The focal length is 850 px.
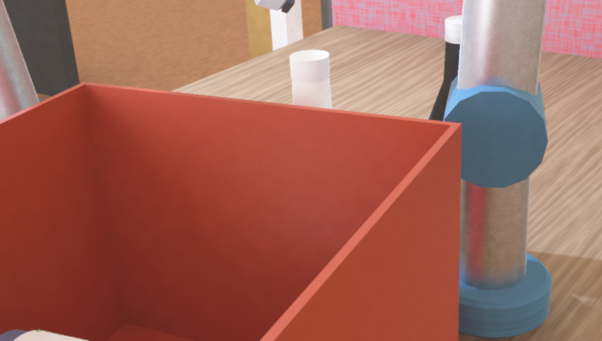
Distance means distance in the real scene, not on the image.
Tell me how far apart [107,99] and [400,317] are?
0.30 meters

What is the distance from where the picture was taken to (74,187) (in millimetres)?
656

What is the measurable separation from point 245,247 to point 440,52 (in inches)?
34.78

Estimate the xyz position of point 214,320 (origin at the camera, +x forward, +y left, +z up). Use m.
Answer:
(0.688, 0.070, -0.122)

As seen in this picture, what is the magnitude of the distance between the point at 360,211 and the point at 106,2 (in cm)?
466.1

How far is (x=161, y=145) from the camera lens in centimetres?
64.0

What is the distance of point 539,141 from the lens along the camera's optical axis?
0.62 m

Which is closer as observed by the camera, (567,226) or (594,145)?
(567,226)

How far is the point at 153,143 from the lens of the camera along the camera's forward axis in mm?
643

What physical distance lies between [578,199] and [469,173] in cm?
31.8

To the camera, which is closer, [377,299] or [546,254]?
[377,299]

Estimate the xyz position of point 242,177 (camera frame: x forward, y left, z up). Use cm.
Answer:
(61.7, 4.2, -0.5)

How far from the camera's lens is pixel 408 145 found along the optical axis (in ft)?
1.79

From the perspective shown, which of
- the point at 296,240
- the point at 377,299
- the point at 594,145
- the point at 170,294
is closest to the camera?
the point at 377,299

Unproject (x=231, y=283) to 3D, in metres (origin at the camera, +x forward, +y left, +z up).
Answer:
(0.663, 0.054, -0.088)

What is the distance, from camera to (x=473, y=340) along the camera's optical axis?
69.0 centimetres

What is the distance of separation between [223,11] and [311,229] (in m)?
4.10

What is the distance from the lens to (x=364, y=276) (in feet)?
1.34

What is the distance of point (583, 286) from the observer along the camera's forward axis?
0.75m

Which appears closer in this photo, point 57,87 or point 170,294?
point 170,294

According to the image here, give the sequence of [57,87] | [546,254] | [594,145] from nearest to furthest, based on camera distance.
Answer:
[546,254] → [594,145] → [57,87]

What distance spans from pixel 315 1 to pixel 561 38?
3362 mm

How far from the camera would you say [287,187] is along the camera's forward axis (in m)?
0.60
